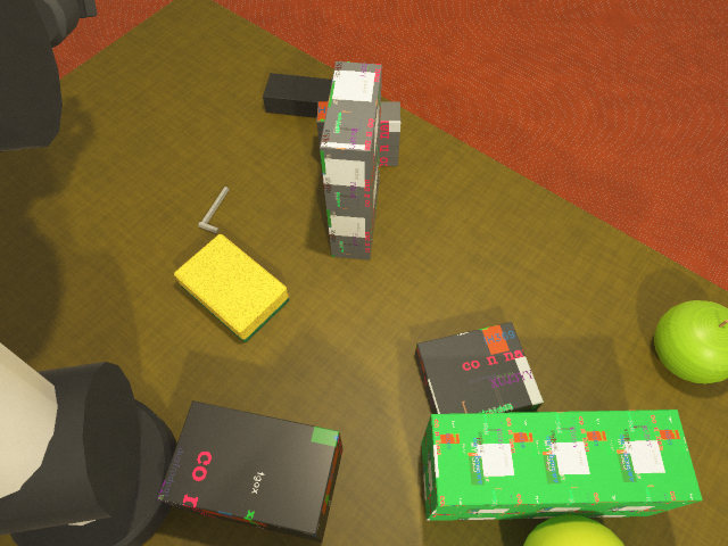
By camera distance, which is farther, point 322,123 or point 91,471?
point 322,123

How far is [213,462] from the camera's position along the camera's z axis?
43.3 centimetres

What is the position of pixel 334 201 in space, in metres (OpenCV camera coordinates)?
(-0.025, -0.062, 0.508)

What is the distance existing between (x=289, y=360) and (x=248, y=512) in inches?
6.04

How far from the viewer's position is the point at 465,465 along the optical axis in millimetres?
406

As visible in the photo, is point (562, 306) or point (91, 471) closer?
point (91, 471)

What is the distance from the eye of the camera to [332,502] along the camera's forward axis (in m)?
0.480

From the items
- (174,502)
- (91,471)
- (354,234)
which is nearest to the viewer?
(91,471)

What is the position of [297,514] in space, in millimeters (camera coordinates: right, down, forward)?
(-47, 171, 415)

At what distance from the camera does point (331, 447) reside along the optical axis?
43.8 cm

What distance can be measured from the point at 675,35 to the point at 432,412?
2.081 m

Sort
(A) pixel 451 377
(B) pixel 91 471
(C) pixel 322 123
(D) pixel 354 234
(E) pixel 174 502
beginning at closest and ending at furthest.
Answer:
(B) pixel 91 471
(E) pixel 174 502
(A) pixel 451 377
(D) pixel 354 234
(C) pixel 322 123

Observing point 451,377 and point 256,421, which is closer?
point 256,421

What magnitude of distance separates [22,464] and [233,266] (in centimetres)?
26.5

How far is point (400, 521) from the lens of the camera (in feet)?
1.551

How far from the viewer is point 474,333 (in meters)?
0.523

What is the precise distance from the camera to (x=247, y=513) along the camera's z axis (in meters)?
0.416

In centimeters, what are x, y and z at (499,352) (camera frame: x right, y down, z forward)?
(11.9, 6.9, 51.4)

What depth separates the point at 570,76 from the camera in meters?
1.959

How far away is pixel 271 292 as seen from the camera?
54.3 cm

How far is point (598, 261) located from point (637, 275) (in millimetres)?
39

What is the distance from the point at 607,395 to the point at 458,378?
138 millimetres

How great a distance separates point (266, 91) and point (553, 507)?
513 millimetres
